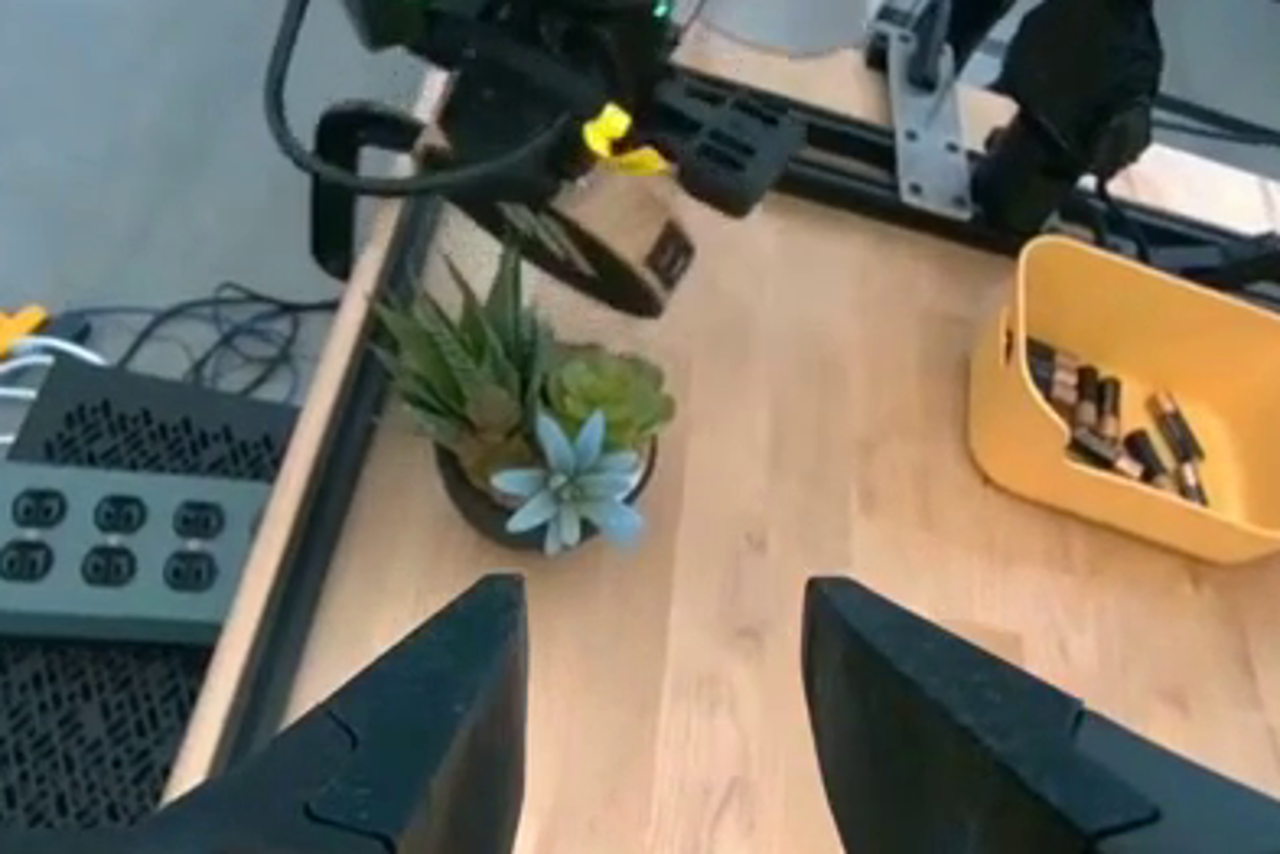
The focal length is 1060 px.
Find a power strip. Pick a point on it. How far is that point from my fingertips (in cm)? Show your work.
Where the fingertips would meet: at (687, 621), depth ~ 11.0 cm
Power strip: at (53, 552), depth ~ 68.1 cm
Forward = object depth - fingertip depth = 68.1 - 11.0 = 57.1 cm
Right of the fingertips ~ -35.7 cm
Down from the fingertips ~ 5.6 cm
Total distance = sqrt(forward**2 + right**2 + down**2) = sqrt(57.1**2 + (-35.7)**2 + 5.6**2) = 67.6 cm
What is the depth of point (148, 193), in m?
1.65
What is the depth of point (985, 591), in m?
0.56
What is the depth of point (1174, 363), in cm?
64.4
